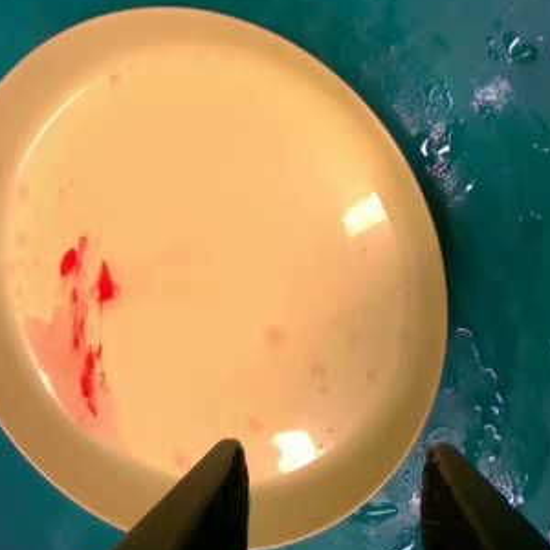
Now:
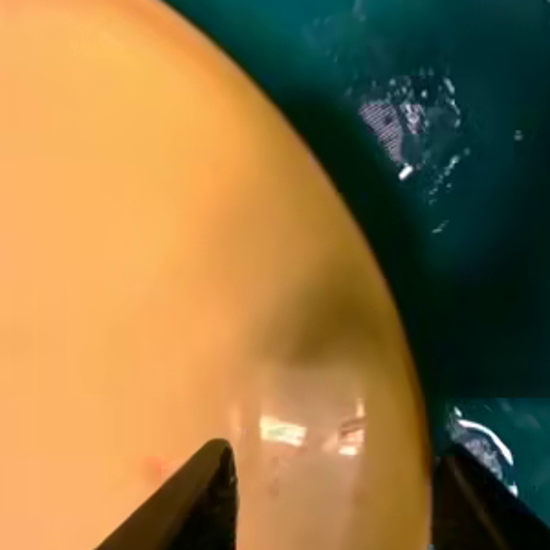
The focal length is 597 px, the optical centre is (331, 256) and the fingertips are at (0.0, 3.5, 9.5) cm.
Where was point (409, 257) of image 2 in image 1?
[440, 210]
